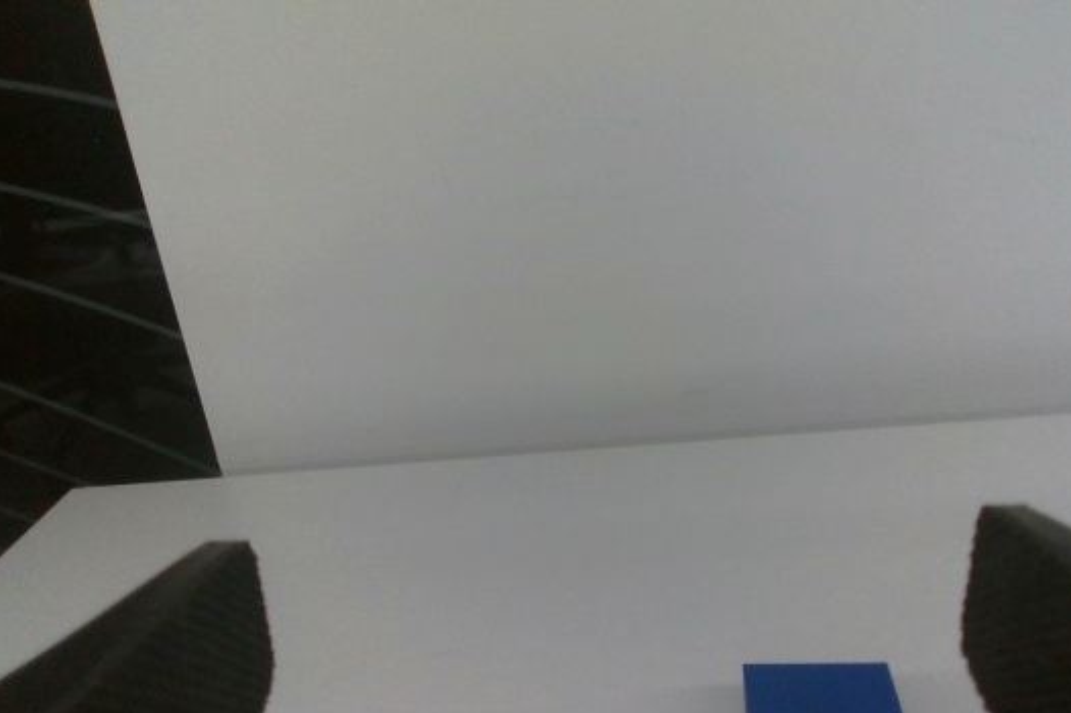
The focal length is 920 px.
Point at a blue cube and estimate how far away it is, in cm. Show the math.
Position in the image: (825, 697)
Edge pixels: (746, 697), (898, 697)
Size in the image = 898 - 746 = 152 px
True size ≈ 5.2 cm
Distance from the camera = focal length × true size / size in the image = 920 × 5.2 / 152 = 31.5 cm
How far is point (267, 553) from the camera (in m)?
0.526
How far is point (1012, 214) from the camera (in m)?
0.600
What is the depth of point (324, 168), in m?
0.584
